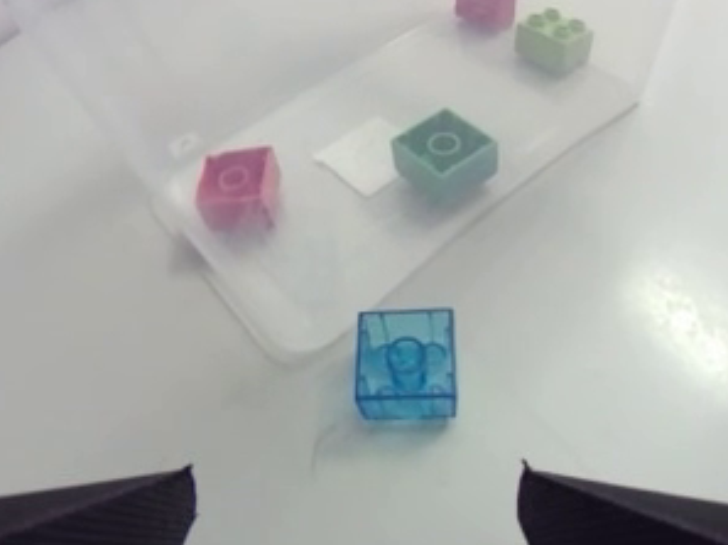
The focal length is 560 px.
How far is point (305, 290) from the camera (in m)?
0.220
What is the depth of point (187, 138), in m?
0.258
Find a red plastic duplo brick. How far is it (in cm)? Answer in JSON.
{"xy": [238, 185], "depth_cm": 22.0}
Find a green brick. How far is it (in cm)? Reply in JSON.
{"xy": [555, 38], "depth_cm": 22.2}
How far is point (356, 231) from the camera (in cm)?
22.9
